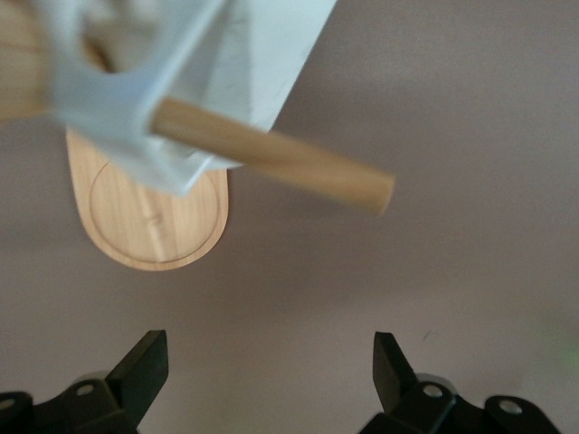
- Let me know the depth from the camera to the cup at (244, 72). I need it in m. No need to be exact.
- 0.14 m.
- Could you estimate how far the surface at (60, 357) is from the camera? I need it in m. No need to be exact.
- 0.38 m.
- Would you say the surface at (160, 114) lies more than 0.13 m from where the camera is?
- No.
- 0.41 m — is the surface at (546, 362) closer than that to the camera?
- No.
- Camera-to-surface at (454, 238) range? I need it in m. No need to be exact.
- 0.47 m.
